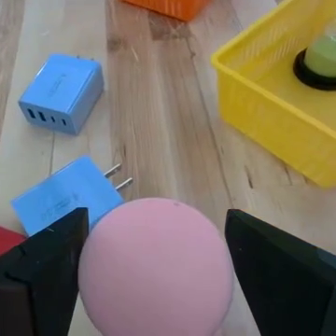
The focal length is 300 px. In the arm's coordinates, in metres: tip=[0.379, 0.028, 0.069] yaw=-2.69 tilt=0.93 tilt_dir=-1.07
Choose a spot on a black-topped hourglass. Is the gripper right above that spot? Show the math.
Black-topped hourglass: pixel (328, 51)
Where the gripper would land: (158, 221)
Error right in the image ≈ 0.135 m
Error up in the image ≈ 0.150 m
Image right, in the arm's axes = (cos(yaw), sin(yaw)) = (cos(-2.69), sin(-2.69)) = (-0.900, -0.436)
Image up, in the arm's axes = (-sin(yaw), cos(yaw)) = (0.436, -0.900)
Move = error right * image right + error up * image up = 0.135 * (-0.900, -0.436) + 0.150 * (0.436, -0.900) = (-0.056, -0.194) m
Target = tip + move = (0.379, 0.028) + (-0.056, -0.194) = (0.323, -0.166) m
Distance to move = sqrt((-0.056)^2 + (-0.194)^2) = 0.202 m
Lined up (within 0.02 m)? 0.202 >= 0.02, so no
